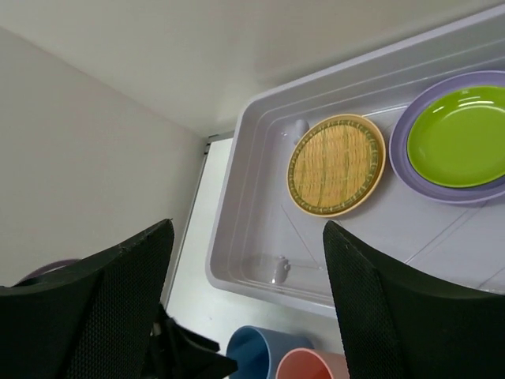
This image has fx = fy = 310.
1. The green plate at column 456, row 137 lands on which side, left or right, if the image is flipped side-to-side?
left
2. If this photo were mirrored left to right, would the part of the lilac plate at column 491, row 189 end up on the left half?
yes
3. If a cover slid in from the right edge of the image, would the woven disc be hidden after or before the blue cup at column 258, row 349?
before
4. Scanning this photo from bottom to top, which of the blue cup at column 258, row 349 or the woven disc do you reach last?
the woven disc
5. If something were placed exactly halfway between the woven disc and the blue cup at column 258, row 349, would it appear to the right of the woven disc?
no
6. Suppose the picture is drawn on a screen starting at its bottom row. Which shows up first, the pink cup at column 302, row 363 or the woven disc?
the pink cup
